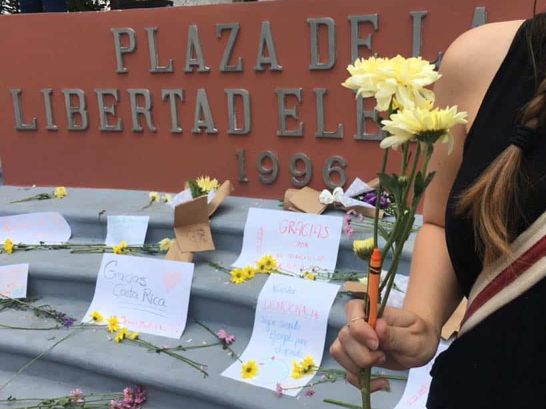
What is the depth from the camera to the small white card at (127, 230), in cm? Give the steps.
Edge pixels: (106, 230), (147, 230)
Real size parallel to the image plane ≈ 17.1 cm
Size in pixels = 147 - 106 = 41 px
Focal length ≈ 510 px
Depth = focal length * real size / size in pixels = 510 * 17.1 / 41 = 212.7 cm
